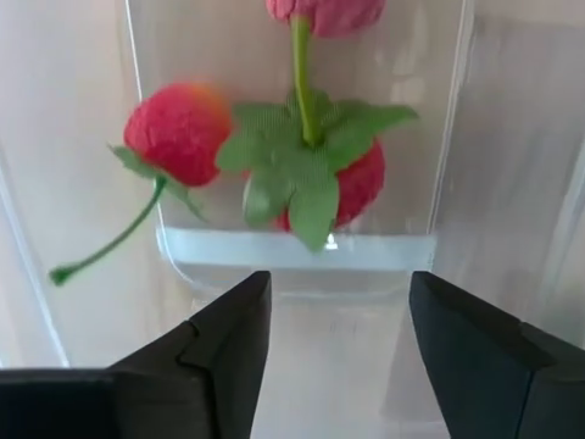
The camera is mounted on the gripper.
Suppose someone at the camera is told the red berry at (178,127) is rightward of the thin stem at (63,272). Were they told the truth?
yes
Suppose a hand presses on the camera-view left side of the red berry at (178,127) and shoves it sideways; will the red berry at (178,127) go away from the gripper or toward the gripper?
toward the gripper
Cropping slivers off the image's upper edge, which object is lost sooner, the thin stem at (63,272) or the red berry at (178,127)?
the red berry
